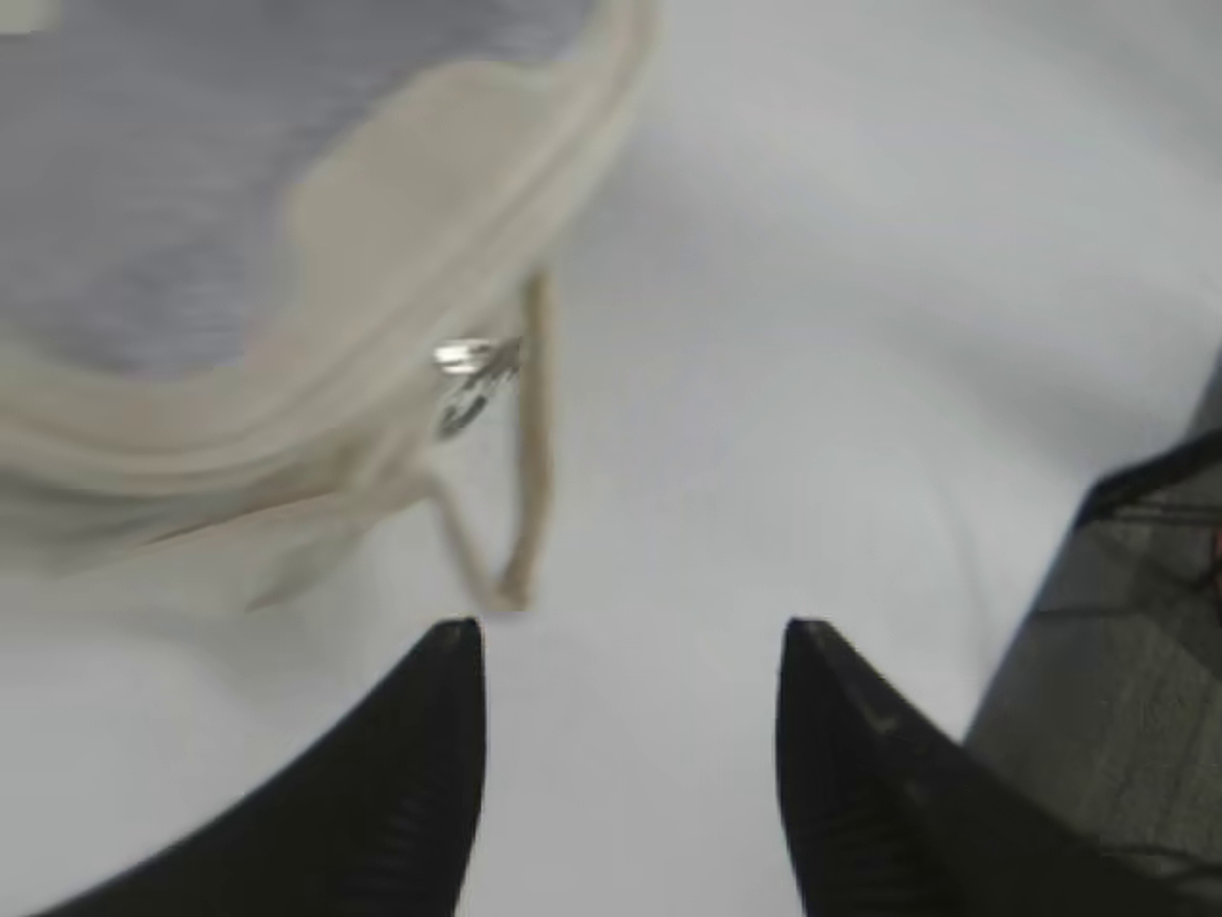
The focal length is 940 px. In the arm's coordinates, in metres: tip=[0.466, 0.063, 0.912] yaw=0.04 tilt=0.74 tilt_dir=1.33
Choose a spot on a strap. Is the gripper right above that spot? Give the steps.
Strap: pixel (526, 480)
Spot straight below the gripper: (484, 732)
Offset right in the picture: about 0.009 m
Offset up in the picture: about 0.077 m
Picture right, in the arm's axes = (cos(yaw), sin(yaw)) = (cos(0.04), sin(0.04)) = (0.999, 0.040)
Picture up, in the arm's axes = (-sin(yaw), cos(yaw)) = (-0.040, 0.999)
Move = offset right * picture right + offset up * picture up = 0.009 * (0.999, 0.040) + 0.077 * (-0.040, 0.999) = (0.006, 0.077) m
New position = tip + move = (0.466, 0.063) + (0.006, 0.077) = (0.472, 0.140) m
Length of the move = sqrt(0.006^2 + 0.077^2) = 0.077 m
Lined up (within 0.02 m)? 0.077 >= 0.02, so no
